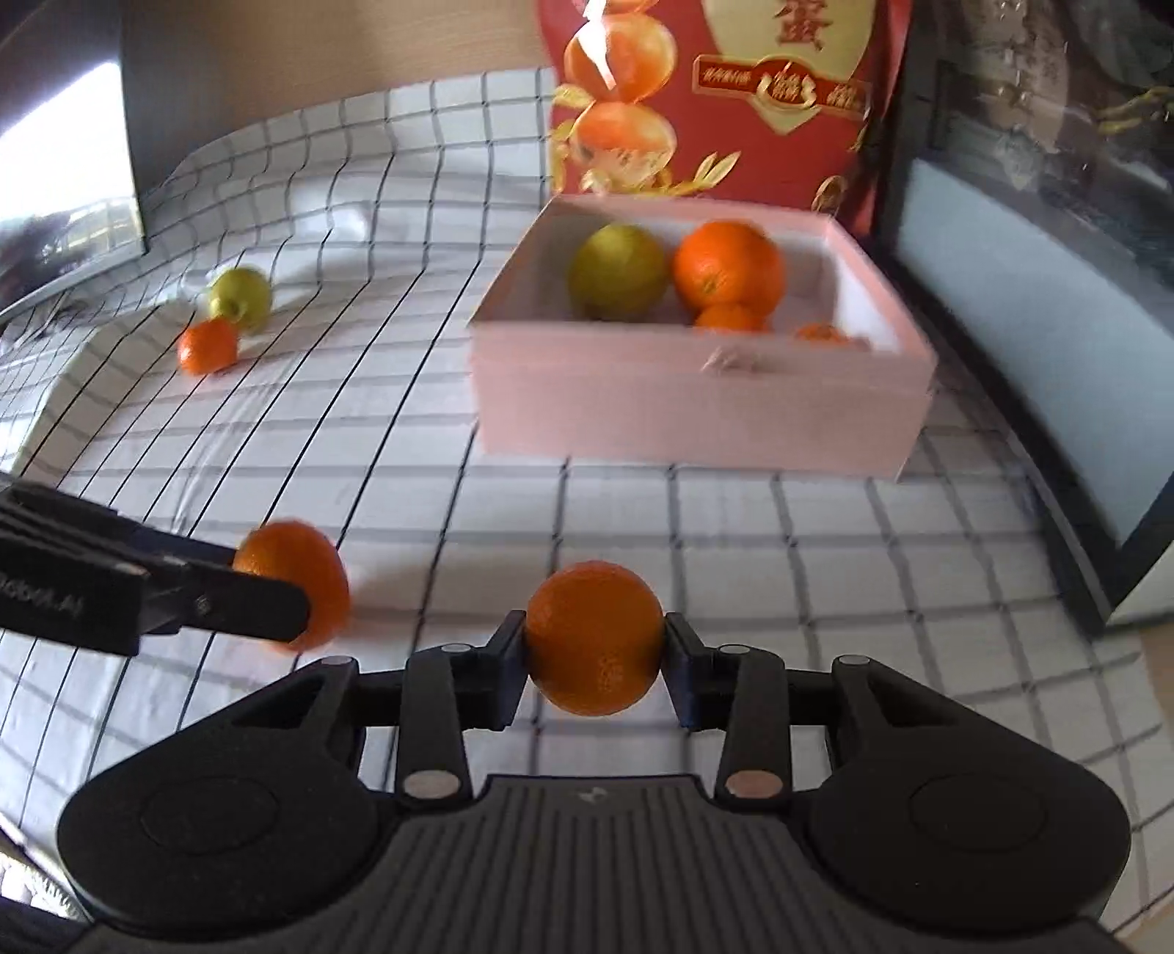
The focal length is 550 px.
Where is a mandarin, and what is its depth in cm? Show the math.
Pixel: (593, 621)
Endpoints: (594, 561), (594, 715)
Span in the image = 715 - 561 = 154 px
Physical span ~ 3.7 cm
Depth = focal length * physical span / span in the image = 550 * 3.7 / 154 = 13.2 cm
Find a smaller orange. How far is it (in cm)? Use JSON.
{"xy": [205, 349], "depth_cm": 30.0}
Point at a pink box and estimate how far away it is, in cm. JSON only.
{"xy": [658, 392], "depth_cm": 21.4}
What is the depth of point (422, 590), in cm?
20.1
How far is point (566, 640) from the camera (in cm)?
12.1
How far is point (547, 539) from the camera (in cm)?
21.7
